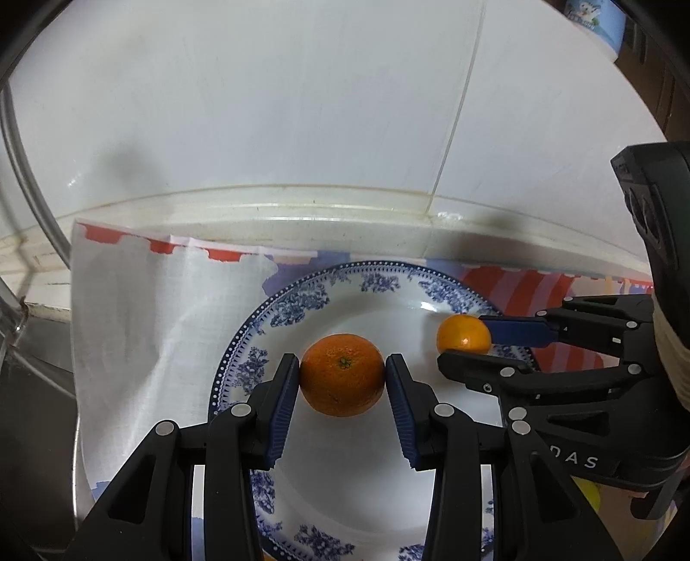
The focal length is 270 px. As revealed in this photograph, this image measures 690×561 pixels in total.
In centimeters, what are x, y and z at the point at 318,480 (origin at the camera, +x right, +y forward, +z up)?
(-1.2, 11.3, -9.7)

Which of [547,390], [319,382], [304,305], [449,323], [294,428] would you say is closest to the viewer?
[547,390]

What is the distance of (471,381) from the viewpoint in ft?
0.374

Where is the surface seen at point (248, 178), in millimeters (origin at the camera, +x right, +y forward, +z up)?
(-64, 163, 79)

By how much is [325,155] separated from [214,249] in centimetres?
10.1

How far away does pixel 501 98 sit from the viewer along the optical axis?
0.369ft

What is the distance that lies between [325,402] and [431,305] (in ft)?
0.369

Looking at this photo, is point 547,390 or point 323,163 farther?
point 323,163

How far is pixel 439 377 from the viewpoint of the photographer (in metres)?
0.156

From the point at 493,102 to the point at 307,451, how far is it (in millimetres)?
237

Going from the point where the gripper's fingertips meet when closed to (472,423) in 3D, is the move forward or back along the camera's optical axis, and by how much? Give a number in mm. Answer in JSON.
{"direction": "back", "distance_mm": 64}

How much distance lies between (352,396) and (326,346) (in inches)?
0.99

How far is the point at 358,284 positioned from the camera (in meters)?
0.188

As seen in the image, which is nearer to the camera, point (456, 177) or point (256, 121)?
point (256, 121)

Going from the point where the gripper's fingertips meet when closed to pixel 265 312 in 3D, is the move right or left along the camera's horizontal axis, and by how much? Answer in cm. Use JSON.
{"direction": "left", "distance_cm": 4.8}

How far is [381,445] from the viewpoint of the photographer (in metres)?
0.129

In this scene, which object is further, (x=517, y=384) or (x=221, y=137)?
(x=221, y=137)

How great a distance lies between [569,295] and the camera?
0.218 m

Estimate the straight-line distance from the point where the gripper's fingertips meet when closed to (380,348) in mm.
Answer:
43

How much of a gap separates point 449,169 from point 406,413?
161 millimetres

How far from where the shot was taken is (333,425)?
0.439 feet

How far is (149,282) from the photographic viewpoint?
5.50 inches

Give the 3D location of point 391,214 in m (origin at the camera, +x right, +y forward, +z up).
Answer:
(0.037, 0.187, 0.058)

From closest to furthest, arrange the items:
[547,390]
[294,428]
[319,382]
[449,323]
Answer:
[547,390]
[319,382]
[294,428]
[449,323]

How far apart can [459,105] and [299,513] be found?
248 mm

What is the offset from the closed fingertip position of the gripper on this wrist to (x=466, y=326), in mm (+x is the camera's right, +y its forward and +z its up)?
(74, 13, 16)

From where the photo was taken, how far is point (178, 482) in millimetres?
47
